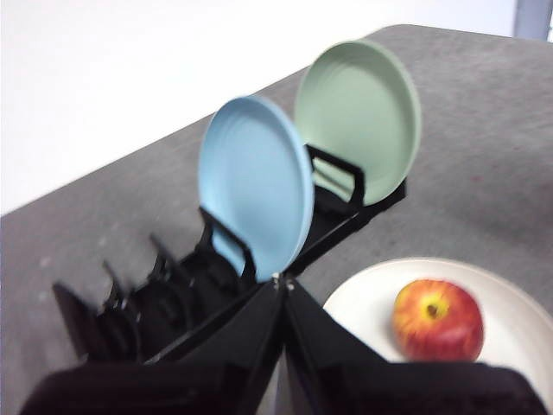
<question>Range to the spot at pixel 403,332 (m)?</question>
<answer>0.315</answer>
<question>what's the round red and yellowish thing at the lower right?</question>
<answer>an apple</answer>
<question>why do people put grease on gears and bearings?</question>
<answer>it cuts down friction and wear so the parts move smoothly and last longer.</answer>
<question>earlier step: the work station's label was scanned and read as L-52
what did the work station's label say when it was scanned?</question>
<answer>the label read L-52.</answer>
<question>In terms of depth, which comes first from the camera: the spot at pixel 5,171 or the spot at pixel 493,280?</question>
<answer>spot at pixel 493,280</answer>
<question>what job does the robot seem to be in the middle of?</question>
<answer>it seems to be sorting dishes, with some plates standing in a black rack and another lying on the table.</answer>
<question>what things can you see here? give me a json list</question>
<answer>["blue plate", "green plate", "white plate", "apple", "black rack", "gripper", "grey table"]</answer>
<question>What is the depth value of the apple at 436,320 (m)?</question>
<answer>0.303</answer>
